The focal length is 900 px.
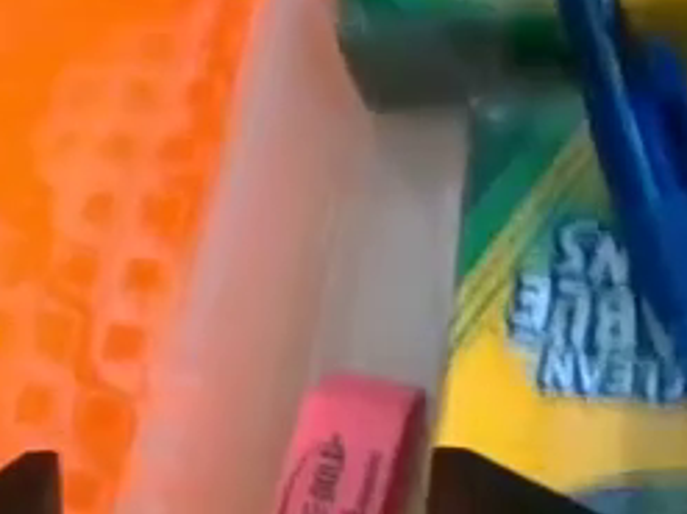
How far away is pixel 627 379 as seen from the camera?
131 millimetres

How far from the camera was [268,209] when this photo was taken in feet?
0.580

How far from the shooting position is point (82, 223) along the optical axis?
204mm

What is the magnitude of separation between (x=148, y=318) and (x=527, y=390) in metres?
0.084

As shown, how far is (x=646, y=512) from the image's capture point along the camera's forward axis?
12.2cm

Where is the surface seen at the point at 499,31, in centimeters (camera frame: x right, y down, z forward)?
(2.5, -3.8, 16.3)

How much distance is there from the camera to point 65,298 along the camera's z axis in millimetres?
195

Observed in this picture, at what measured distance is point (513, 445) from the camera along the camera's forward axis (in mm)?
130

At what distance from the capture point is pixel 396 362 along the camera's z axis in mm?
167

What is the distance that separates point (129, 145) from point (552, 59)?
9.7cm

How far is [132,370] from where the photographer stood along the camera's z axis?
180 mm

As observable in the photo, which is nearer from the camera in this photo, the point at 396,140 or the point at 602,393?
the point at 602,393

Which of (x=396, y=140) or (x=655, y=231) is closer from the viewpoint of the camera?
(x=655, y=231)

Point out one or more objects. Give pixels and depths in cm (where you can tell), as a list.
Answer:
- tray [196, 390]
- blue pen [627, 54]: 14.9 cm
- yellow-green crayon box [599, 304]: 13.7 cm

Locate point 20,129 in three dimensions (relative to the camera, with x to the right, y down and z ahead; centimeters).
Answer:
(-8.3, -3.3, 22.6)

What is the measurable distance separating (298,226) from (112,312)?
45 millimetres
